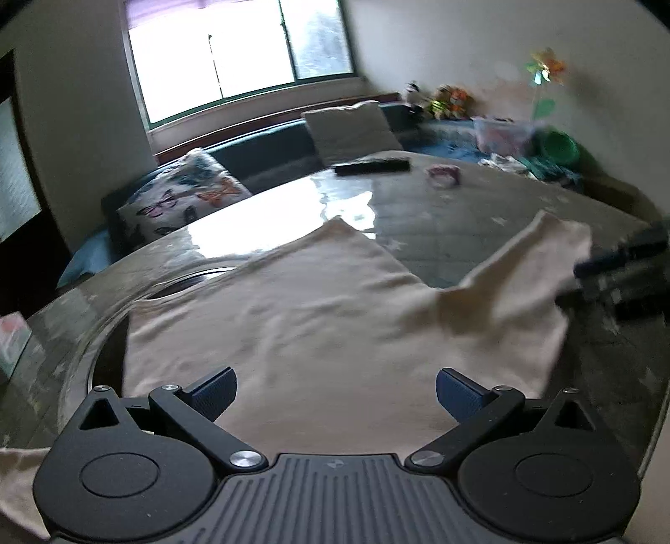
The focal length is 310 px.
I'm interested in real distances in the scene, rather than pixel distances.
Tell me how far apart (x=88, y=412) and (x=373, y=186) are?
18.41 inches

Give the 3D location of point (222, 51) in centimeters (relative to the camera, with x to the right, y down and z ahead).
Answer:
(-91.7, -196.2, 179.9)

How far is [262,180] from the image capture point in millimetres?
1557

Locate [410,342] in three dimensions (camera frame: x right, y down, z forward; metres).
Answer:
(0.047, 0.030, 0.195)

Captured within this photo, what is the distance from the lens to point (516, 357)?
0.166 meters

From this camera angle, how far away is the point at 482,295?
21.4 cm

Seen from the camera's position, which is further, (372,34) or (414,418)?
(372,34)

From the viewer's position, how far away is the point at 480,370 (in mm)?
165

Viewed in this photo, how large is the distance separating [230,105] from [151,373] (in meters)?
2.417

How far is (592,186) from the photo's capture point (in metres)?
1.009

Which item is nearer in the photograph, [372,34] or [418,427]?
[418,427]

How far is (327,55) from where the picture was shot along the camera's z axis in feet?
6.932

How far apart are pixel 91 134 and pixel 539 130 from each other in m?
2.416

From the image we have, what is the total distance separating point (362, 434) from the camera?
14.9 centimetres

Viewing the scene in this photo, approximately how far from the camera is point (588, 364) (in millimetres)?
147

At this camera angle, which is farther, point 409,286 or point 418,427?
point 409,286

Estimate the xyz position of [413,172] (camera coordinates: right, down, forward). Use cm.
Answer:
(13.2, -21.3, 49.8)

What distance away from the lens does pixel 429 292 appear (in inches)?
8.84

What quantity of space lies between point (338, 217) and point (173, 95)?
2459 millimetres

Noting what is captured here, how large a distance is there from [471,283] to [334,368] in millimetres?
121

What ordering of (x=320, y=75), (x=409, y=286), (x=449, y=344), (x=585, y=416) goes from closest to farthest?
(x=585, y=416) → (x=449, y=344) → (x=409, y=286) → (x=320, y=75)

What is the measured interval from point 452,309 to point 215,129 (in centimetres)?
242.1

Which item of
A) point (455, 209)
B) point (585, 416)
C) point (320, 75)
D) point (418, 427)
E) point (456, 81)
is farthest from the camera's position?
point (320, 75)
